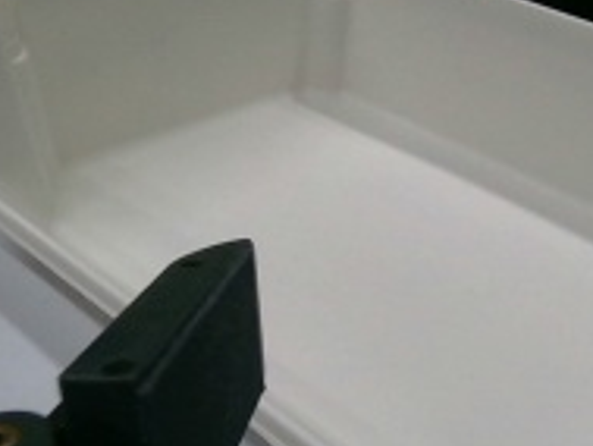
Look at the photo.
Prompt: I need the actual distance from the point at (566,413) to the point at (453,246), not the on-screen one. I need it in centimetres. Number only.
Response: 9.0

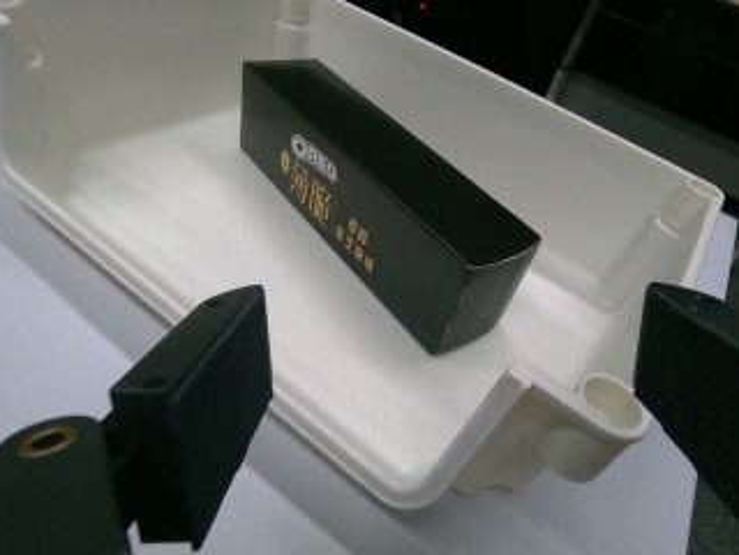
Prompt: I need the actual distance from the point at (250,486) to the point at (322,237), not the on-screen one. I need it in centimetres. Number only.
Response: 13.5

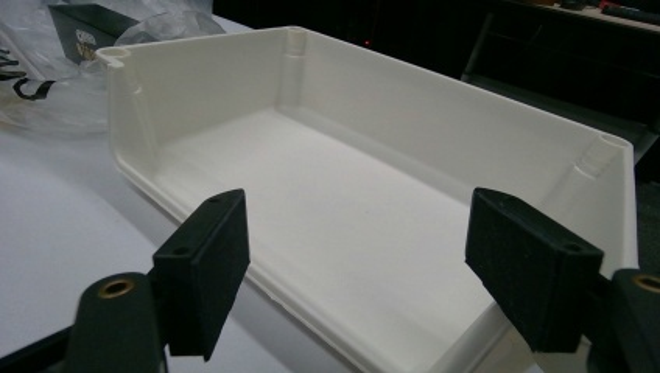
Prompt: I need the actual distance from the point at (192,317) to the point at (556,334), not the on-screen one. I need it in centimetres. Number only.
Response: 7.4

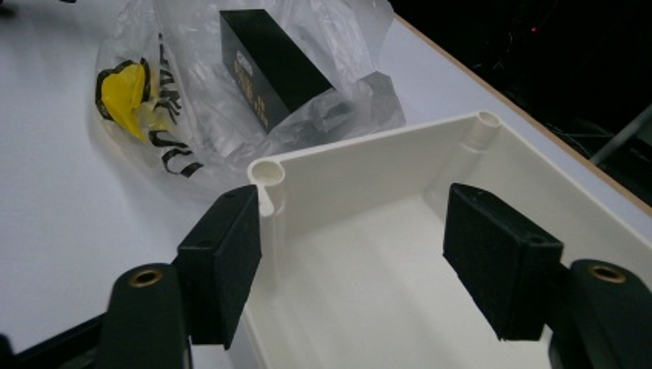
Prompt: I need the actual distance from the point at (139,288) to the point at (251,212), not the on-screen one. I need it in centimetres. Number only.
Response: 3.4

